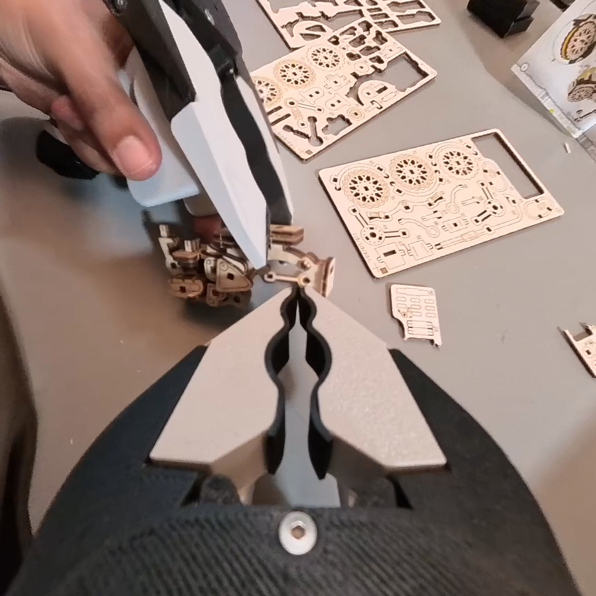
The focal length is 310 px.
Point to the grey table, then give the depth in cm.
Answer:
(527, 417), 17.2 cm

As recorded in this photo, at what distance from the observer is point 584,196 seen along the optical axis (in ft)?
0.823

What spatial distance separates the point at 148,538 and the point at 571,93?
0.393 meters

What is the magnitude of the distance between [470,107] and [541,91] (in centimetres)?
6.2

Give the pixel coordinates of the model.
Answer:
(208, 269)

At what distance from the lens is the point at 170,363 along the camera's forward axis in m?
0.164

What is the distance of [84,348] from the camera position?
0.534ft

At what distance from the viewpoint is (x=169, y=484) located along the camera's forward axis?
2.29 inches

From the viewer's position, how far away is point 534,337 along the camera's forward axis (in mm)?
194

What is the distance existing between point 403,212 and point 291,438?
0.540 ft

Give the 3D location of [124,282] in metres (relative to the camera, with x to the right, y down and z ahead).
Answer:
(-0.099, -0.008, 0.180)

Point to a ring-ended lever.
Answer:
[272,276]

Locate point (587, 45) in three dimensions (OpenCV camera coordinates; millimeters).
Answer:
(225, -194, 256)

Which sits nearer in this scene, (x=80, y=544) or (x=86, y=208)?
(x=80, y=544)

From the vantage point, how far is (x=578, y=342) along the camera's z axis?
0.633 ft

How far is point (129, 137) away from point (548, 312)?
252 mm

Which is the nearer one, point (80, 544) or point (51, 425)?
point (80, 544)

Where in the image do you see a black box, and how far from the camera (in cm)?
(501, 9), 32.4 cm

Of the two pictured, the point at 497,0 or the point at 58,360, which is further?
the point at 497,0

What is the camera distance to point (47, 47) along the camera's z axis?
13.8 centimetres

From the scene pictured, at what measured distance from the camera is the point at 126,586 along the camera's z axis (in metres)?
0.042
